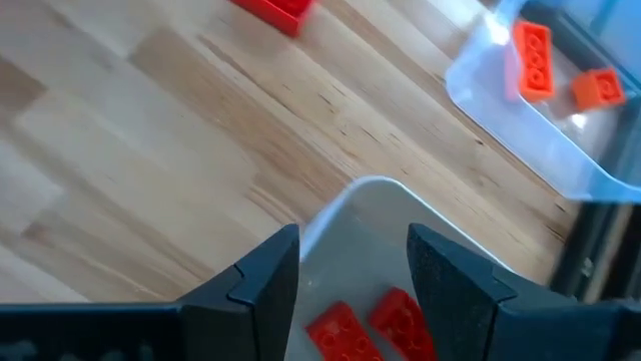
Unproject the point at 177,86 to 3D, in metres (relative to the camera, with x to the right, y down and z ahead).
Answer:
(-0.106, -0.067, 0.229)

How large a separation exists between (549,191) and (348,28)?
0.778 ft

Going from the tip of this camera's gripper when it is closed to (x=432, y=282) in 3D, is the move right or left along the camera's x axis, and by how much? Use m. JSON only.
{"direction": "right", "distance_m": 0.018}

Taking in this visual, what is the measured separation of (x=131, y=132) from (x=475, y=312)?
230 millimetres

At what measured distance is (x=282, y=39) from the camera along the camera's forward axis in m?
0.255

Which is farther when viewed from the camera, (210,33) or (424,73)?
(424,73)

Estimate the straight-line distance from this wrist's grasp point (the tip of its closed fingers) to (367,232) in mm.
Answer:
140

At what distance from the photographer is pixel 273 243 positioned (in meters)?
0.089

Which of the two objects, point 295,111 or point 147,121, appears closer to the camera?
point 147,121

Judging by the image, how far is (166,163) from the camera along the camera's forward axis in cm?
22.1

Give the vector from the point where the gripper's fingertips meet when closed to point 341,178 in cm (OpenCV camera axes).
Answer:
(0.1, -2.0, 14.2)

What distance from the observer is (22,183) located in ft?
0.648

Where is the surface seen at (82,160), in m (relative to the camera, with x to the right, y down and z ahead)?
(-0.158, -0.013, 0.208)

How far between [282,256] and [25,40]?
0.250m

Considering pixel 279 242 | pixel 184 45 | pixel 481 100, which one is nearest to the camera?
pixel 279 242

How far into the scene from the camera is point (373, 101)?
268 mm

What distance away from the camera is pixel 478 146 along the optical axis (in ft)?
0.950

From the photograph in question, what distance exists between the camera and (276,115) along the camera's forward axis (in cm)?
24.6

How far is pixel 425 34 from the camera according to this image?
0.291 m

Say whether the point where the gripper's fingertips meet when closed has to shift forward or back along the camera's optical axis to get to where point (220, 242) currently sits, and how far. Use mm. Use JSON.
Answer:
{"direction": "forward", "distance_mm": 114}

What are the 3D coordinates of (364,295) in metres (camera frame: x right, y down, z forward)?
(0.028, 0.084, 0.240)

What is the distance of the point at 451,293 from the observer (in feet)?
0.252

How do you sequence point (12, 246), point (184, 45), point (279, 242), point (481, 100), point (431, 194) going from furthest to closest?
point (481, 100) → point (431, 194) → point (184, 45) → point (12, 246) → point (279, 242)

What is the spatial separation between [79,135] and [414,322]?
0.257 m

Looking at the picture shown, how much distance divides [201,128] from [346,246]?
134 mm
